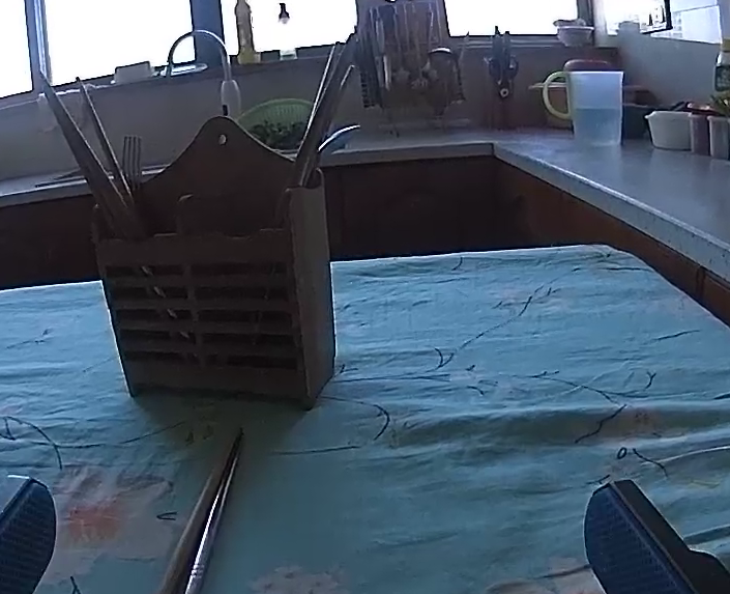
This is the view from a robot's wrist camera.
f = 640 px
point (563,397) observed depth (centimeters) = 36
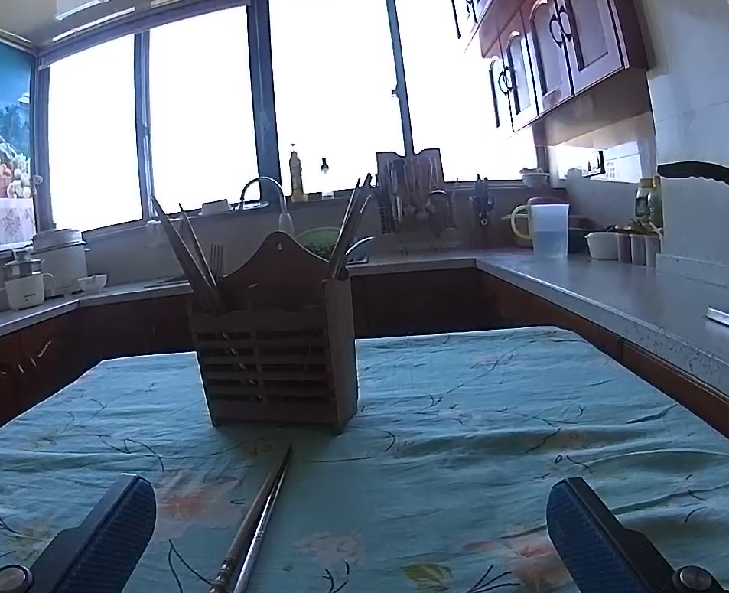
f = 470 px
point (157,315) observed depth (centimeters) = 142
